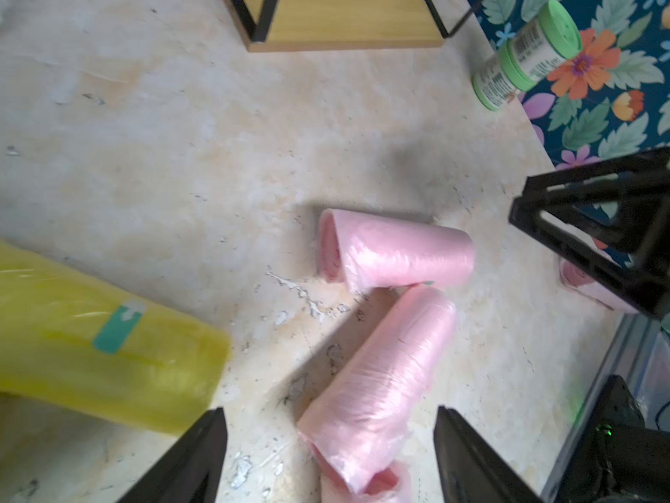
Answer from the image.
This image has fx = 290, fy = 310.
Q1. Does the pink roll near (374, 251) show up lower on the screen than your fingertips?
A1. No

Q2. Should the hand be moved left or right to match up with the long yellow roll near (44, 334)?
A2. Left

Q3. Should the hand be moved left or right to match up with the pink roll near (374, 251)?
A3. Right

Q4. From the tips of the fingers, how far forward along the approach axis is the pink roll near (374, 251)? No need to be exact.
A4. Around 5 inches

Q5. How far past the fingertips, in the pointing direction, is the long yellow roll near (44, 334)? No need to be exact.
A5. Around 1 inch

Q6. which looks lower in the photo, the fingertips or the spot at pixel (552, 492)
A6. The spot at pixel (552, 492)

